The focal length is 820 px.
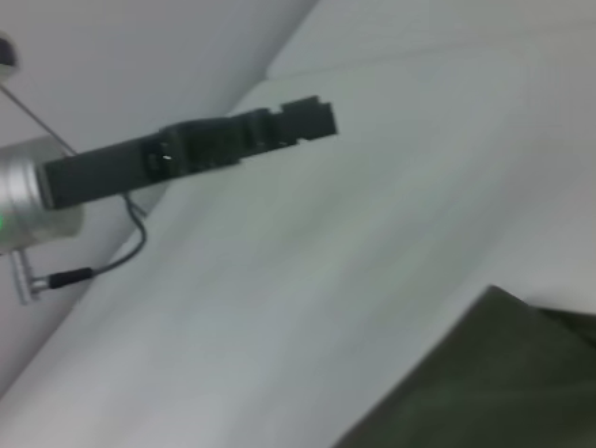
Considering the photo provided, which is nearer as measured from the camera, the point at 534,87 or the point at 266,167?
the point at 534,87

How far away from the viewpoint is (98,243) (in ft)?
2.912

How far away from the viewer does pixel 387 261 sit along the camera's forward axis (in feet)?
1.726

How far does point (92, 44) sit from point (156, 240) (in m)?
0.220

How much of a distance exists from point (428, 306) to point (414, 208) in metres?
0.094

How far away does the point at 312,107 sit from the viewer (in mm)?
438

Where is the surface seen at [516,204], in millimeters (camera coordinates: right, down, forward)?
(125, -11, 479)

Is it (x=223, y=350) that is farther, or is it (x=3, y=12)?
(x=3, y=12)

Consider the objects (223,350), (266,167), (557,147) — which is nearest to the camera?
(557,147)

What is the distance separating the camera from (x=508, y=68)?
1.913 feet

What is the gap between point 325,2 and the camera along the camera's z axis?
37.54 inches

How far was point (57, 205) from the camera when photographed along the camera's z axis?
18.30 inches

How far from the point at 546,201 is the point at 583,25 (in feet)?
0.519

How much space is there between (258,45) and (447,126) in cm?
42.8

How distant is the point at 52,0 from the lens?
2.722 feet

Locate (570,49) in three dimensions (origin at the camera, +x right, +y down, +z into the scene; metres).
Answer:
(0.176, -0.113, 0.547)

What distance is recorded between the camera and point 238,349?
58.0 cm

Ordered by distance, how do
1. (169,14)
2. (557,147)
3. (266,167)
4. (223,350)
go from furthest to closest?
(169,14), (266,167), (223,350), (557,147)

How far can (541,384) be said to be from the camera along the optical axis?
356 millimetres

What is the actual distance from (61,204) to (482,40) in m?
0.348

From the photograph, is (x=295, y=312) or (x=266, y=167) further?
(x=266, y=167)

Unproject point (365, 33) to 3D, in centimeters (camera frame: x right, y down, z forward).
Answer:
(6.6, -18.6, 80.7)

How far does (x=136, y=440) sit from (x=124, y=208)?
0.362 m
